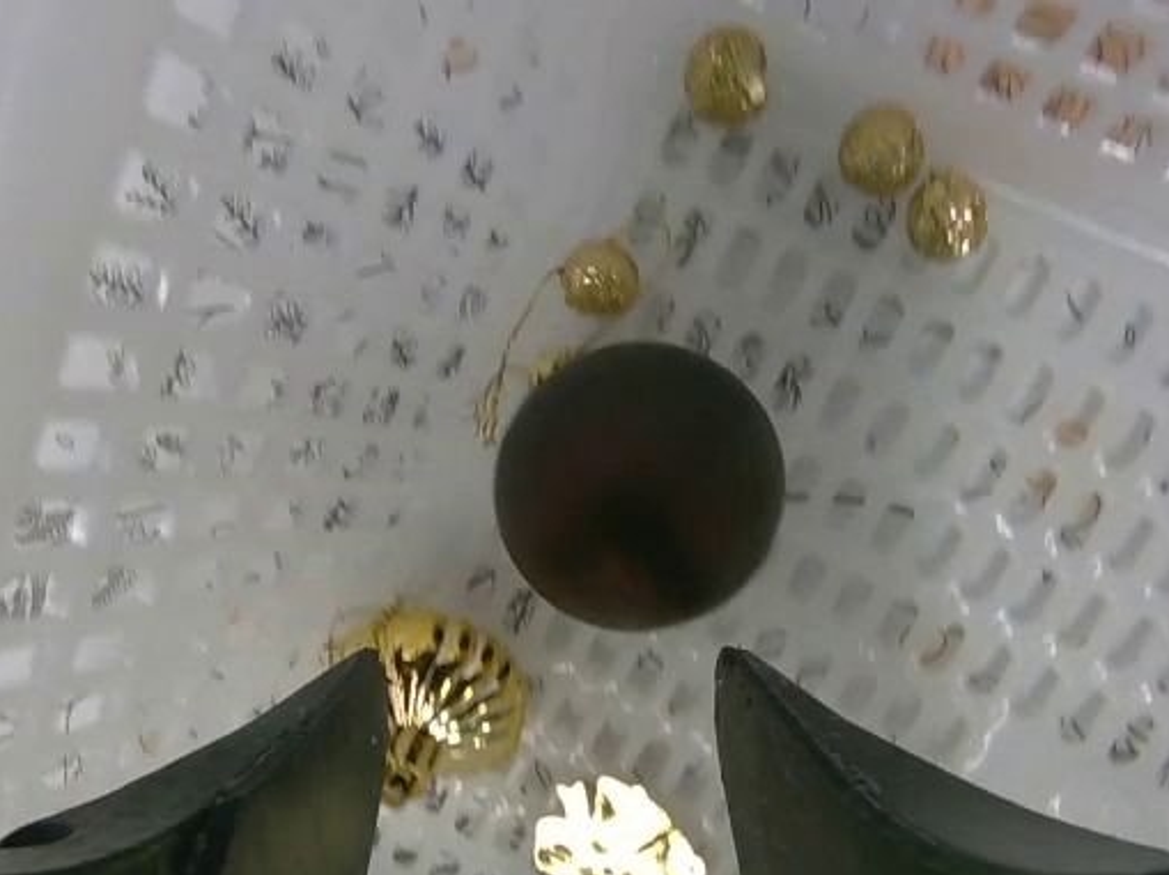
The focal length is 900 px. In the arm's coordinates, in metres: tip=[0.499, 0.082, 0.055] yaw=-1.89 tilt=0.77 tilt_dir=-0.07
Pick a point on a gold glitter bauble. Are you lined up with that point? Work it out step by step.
Gold glitter bauble: at (726, 58)
Spot straight below the gripper: (588, 633)
Gap right in the image ≈ 0.027 m
Gap up in the image ≈ 0.102 m
Image right, in the arm's axes = (cos(yaw), sin(yaw)) = (cos(-1.89), sin(-1.89)) = (-0.314, -0.949)
Image up, in the arm's axes = (-sin(yaw), cos(yaw)) = (0.949, -0.314)
Move = gap right × image right + gap up × image up = 0.027 × (-0.314, -0.949) + 0.102 × (0.949, -0.314) = (0.088, -0.058) m
Goal = tip + move = (0.499, 0.082) + (0.088, -0.058) = (0.587, 0.024) m
Length of the move = √(0.088² + (-0.058)²) = 0.105 m
Lined up (within 0.02 m)? 0.105 ≥ 0.02, so no
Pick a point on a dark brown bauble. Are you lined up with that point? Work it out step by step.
Dark brown bauble: at (641, 476)
Spot straight below the gripper: (588, 633)
Gap right in the image ≈ 0.016 m
Gap up in the image ≈ 0.033 m
Image right, in the arm's axes = (cos(yaw), sin(yaw)) = (cos(-1.89), sin(-1.89)) = (-0.314, -0.949)
Image up, in the arm's axes = (-sin(yaw), cos(yaw)) = (0.949, -0.314)
Move = gap right × image right + gap up × image up = 0.016 × (-0.314, -0.949) + 0.033 × (0.949, -0.314) = (0.026, -0.026) m
Goal = tip + move = (0.499, 0.082) + (0.026, -0.026) = (0.525, 0.056) m
Length of the move = √(0.026² + (-0.026)²) = 0.037 m
Lined up (within 0.02 m)? 0.037 ≥ 0.02, so no
